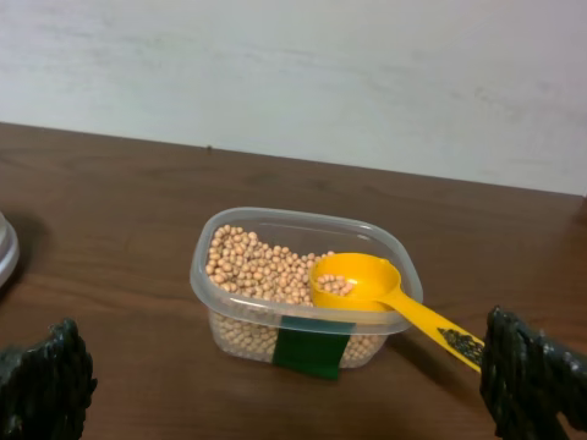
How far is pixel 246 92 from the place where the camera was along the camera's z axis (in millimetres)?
559

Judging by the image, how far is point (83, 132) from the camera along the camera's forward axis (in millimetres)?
575

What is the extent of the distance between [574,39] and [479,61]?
124 mm

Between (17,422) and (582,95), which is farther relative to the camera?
(582,95)

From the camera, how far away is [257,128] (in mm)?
588

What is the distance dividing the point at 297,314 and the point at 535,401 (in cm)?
17.4

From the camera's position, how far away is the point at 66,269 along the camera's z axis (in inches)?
13.16

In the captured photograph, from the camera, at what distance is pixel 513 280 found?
434 mm

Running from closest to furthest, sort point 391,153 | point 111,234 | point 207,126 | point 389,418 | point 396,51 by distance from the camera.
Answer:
point 389,418 < point 111,234 < point 396,51 < point 207,126 < point 391,153

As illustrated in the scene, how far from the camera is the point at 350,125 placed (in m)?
0.592

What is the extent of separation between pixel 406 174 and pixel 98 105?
47.4 cm

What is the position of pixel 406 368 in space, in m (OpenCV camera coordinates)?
(0.086, 0.114, 0.307)

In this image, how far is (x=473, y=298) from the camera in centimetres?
39.5

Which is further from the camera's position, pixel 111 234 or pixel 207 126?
pixel 207 126

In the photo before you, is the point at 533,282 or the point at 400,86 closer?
the point at 533,282

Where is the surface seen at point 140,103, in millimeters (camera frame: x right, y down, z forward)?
(-220, -167, 557)

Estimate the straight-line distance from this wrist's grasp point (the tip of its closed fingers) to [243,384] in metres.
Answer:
0.195

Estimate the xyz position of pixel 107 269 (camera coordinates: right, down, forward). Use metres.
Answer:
(-0.165, 0.044, 0.342)

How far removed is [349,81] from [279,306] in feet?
1.351

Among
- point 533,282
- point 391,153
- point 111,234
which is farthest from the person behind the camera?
point 391,153

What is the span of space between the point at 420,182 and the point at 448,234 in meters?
0.138

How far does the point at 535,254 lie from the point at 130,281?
45.6cm

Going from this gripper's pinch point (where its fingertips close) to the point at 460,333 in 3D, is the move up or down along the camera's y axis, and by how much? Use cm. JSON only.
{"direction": "down", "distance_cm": 3.0}

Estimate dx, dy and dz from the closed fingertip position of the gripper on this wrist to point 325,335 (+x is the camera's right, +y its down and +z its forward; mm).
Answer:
(25, 40, 161)

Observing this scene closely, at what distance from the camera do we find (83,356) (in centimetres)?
9.3

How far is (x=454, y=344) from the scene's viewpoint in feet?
0.736

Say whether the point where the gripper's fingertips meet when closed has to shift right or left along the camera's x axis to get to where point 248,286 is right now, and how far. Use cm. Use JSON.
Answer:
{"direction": "left", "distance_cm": 2.6}
